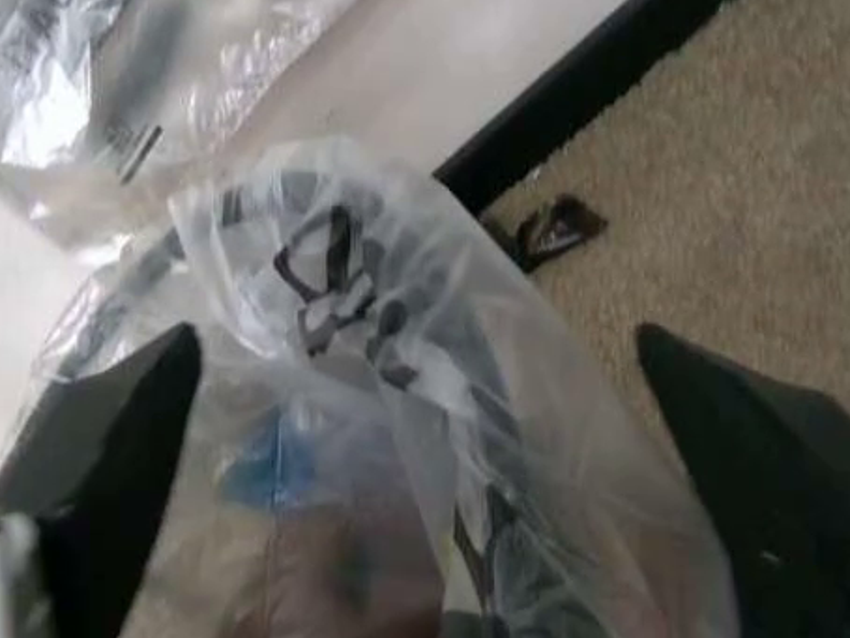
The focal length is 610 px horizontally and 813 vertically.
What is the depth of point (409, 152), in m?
0.468
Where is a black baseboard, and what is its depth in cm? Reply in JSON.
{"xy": [485, 154], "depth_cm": 46.7}
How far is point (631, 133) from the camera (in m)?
0.432
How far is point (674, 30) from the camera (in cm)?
42.4
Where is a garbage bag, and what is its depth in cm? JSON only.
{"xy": [83, 40], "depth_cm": 33.2}
